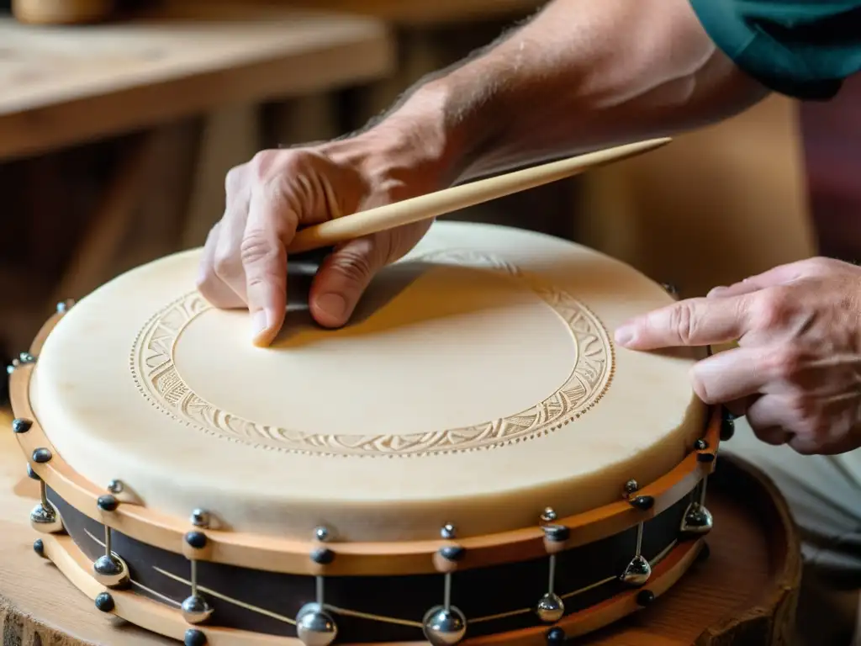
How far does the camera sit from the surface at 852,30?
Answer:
Around 1.134 m.
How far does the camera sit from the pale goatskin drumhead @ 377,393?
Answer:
Around 0.867 m.
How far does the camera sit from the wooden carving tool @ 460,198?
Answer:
Around 0.940 m.
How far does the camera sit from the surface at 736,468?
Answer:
Around 1.006 m.
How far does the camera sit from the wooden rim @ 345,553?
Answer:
Around 0.778 m.
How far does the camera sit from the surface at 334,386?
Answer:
Around 0.872 m.
